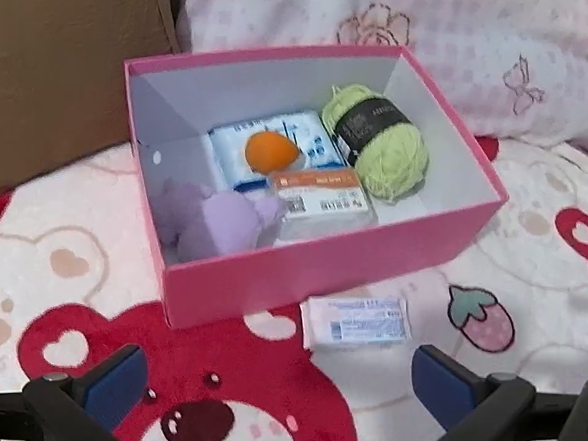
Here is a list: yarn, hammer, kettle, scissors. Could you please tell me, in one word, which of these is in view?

Yarn

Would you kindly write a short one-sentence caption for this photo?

A pink box holding a few soft and packaged items rests on a cheerful patterned blanket.

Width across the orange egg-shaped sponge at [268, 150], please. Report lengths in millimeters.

43 mm.

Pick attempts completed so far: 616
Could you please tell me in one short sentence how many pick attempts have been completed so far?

So far, 616 pick attempts have been completed.

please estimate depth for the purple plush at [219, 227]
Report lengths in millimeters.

366 mm.

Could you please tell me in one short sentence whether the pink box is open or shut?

The pink box is open at the top.

